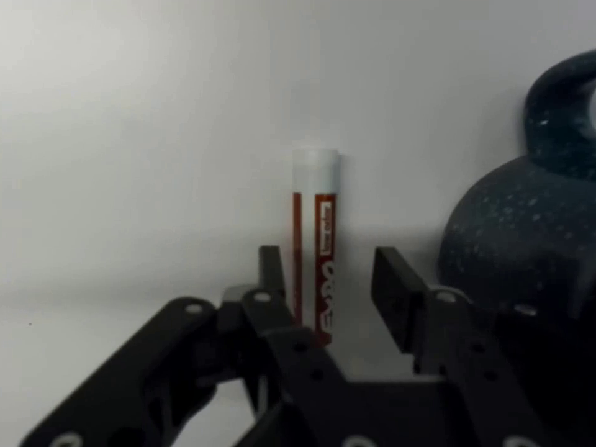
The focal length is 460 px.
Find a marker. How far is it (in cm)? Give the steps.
Location: (316, 162)
Opposite edges: (293, 247), (334, 247)
Size in the image = 334 - 293 = 41 px
Actual size: about 1.7 cm
Depth = focal length * actual size / size in the image = 460 * 1.7 / 41 = 19.1 cm
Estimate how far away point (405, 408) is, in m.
0.088
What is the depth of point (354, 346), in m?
0.211
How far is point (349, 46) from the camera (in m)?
0.188
